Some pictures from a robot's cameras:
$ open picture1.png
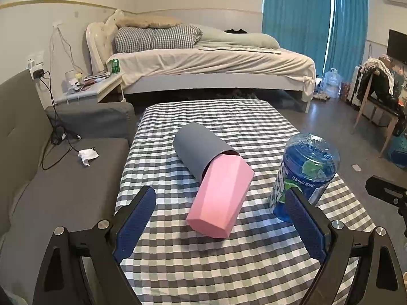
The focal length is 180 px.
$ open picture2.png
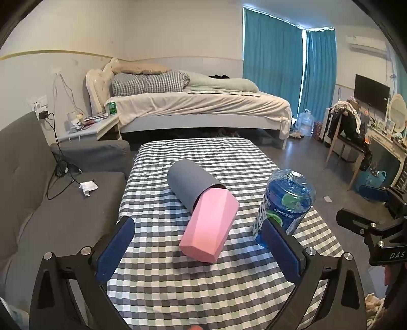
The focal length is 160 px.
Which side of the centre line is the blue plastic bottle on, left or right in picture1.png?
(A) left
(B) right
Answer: B
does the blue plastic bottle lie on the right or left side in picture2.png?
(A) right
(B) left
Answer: A
